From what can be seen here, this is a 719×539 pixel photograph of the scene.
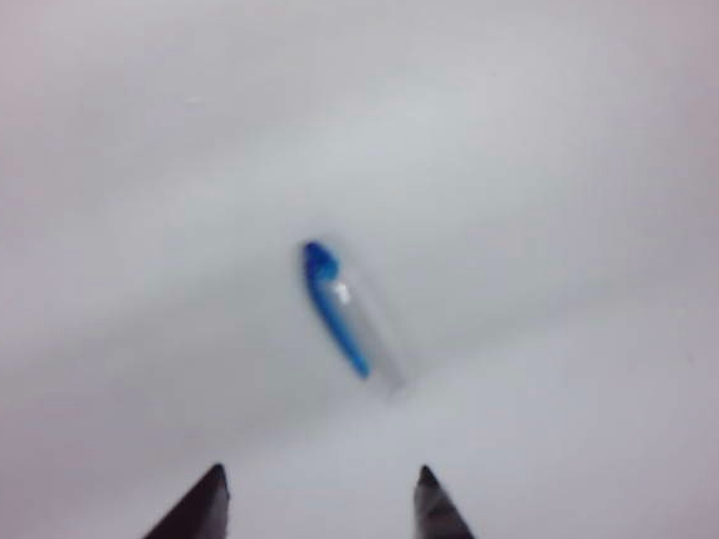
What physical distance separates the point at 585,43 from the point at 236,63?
0.356 ft

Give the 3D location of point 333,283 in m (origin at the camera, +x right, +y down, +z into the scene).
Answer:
(-0.009, 0.005, 0.196)

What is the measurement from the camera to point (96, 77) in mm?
169

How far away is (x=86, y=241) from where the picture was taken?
0.603 ft

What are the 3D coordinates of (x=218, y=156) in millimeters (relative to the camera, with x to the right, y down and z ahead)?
(-44, -35, 179)

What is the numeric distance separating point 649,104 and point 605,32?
1.13 inches

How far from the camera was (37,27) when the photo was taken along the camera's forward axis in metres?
0.163

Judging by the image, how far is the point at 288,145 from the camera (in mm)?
180

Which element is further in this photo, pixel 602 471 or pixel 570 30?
pixel 602 471

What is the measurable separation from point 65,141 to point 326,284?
90 mm

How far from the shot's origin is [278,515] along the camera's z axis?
21.7 centimetres

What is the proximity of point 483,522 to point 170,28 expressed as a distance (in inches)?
8.10

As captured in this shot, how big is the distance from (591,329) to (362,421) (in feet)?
0.297

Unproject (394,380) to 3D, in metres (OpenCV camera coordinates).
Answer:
(0.013, 0.040, 0.208)

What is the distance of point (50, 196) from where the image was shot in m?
0.178

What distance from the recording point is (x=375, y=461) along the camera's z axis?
0.706ft

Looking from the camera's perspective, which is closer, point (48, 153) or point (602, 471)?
point (48, 153)

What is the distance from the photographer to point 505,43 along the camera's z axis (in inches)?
6.93

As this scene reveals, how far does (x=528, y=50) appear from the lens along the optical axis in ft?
0.582

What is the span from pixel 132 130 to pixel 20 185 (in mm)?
38
